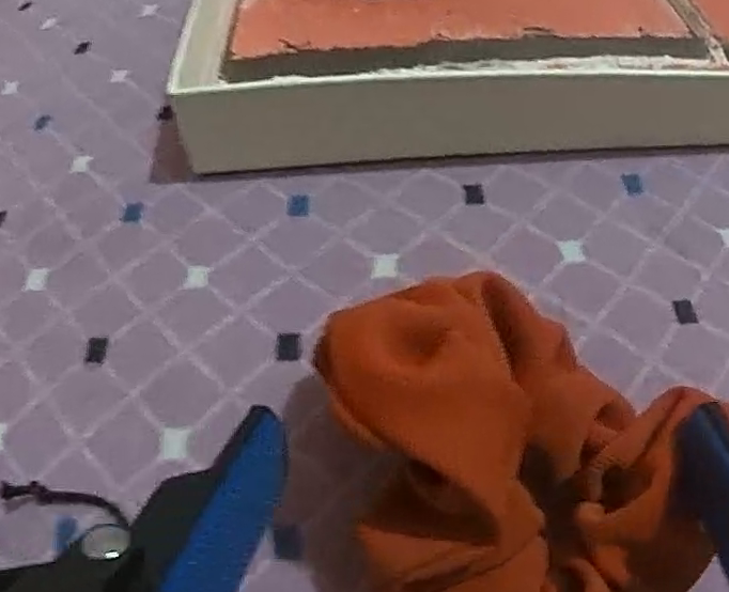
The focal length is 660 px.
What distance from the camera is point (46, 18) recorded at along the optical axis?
280mm

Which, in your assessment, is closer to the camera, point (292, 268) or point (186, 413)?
point (186, 413)

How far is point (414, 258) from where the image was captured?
0.184 meters

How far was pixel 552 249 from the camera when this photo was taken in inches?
7.21

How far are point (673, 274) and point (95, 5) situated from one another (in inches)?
11.10

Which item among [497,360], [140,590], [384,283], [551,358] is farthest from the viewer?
[384,283]

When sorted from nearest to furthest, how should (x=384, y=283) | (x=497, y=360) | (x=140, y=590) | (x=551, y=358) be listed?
(x=140, y=590)
(x=497, y=360)
(x=551, y=358)
(x=384, y=283)

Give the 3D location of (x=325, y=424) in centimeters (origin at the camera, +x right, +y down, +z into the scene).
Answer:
(-1.0, 3.0, 15.5)

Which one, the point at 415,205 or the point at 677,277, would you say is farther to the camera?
the point at 415,205

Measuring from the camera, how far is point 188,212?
0.198 m

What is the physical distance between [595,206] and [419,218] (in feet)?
0.179

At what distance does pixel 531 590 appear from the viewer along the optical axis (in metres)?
0.106

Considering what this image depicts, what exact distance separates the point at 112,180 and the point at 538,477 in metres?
0.164

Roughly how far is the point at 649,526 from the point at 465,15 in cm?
22.0

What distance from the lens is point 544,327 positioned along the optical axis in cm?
13.6

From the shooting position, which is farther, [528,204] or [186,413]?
[528,204]

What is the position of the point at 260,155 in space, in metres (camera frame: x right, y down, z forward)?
(-0.033, -0.043, 0.201)

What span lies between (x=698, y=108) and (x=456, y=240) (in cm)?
9.3

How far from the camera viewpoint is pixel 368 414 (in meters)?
0.100

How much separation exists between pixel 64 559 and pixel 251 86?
0.141 metres

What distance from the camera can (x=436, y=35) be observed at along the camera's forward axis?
246 mm

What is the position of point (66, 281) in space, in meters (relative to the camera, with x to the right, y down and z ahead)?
(-0.090, -0.003, 0.184)

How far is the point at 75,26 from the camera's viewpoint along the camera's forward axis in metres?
0.272
